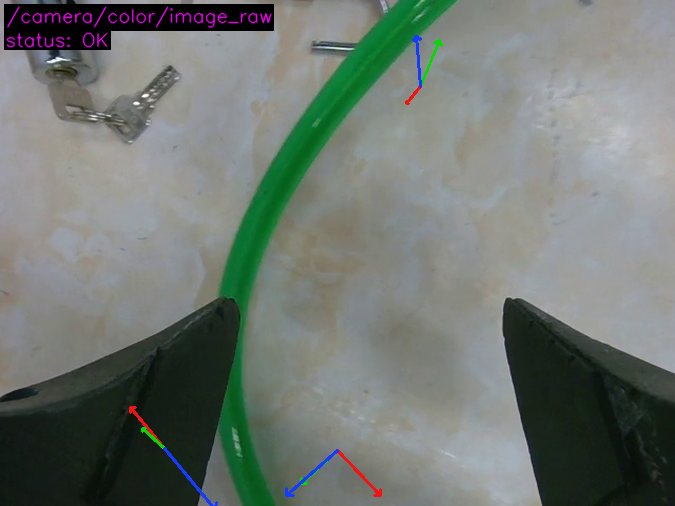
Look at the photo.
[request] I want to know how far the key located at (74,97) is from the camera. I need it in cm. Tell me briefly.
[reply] Depth: 20.5 centimeters.
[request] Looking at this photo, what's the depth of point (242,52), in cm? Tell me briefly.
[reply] Estimated at 20.9 centimeters.
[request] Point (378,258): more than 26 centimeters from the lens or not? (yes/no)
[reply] No.
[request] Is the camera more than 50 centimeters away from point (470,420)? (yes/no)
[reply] No.
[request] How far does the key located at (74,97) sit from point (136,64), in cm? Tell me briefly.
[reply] Roughly 3.1 centimeters in a straight line.
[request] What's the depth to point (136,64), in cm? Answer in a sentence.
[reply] It's about 21.6 centimeters away.
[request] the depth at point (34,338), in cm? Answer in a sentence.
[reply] I'd estimate 22.9 centimeters.
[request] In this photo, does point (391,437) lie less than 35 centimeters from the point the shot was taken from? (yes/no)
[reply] Yes.
